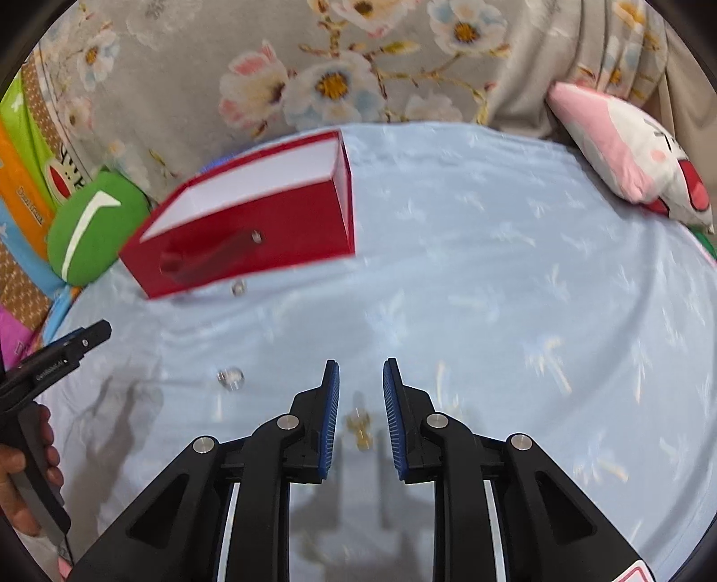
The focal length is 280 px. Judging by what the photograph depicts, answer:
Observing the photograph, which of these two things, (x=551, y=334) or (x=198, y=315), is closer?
(x=551, y=334)

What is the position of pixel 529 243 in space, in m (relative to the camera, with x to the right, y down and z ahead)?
(0.188, -0.064, 0.264)

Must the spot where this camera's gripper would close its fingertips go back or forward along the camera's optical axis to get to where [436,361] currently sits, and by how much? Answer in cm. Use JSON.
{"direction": "forward", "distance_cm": 6.4}

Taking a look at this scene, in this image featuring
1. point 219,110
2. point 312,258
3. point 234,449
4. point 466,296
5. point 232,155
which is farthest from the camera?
point 232,155

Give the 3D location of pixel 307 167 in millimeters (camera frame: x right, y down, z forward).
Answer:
(-95, -240, 452)

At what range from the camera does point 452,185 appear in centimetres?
38.1

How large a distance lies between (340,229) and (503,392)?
216 millimetres

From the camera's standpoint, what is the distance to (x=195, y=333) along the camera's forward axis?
0.263 meters

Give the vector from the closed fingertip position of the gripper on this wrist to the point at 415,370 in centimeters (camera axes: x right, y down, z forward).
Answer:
(3.8, 1.3, 6.2)

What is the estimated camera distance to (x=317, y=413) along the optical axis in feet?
0.274

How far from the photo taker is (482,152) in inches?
17.13

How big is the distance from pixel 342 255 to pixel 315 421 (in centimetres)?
23.7

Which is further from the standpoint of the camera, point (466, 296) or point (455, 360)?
point (466, 296)

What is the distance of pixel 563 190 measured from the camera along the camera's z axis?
33.5 centimetres

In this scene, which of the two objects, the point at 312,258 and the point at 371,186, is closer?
the point at 312,258

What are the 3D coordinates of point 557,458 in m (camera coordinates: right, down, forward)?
(0.124, 0.099, 0.121)

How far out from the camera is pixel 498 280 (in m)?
0.234

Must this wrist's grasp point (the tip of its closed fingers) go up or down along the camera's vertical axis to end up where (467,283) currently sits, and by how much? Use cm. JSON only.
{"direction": "up", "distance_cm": 5.2}

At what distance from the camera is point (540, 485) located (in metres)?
0.050

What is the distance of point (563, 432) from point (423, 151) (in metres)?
0.478

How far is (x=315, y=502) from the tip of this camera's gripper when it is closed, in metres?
0.093

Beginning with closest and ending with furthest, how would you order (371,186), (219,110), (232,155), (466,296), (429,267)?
(466,296) → (429,267) → (371,186) → (219,110) → (232,155)

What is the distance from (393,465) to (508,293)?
0.171 metres

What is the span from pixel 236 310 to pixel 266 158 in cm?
31.0

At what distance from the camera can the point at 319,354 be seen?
217mm

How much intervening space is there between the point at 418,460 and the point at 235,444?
0.054 meters

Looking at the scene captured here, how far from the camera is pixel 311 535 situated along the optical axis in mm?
121
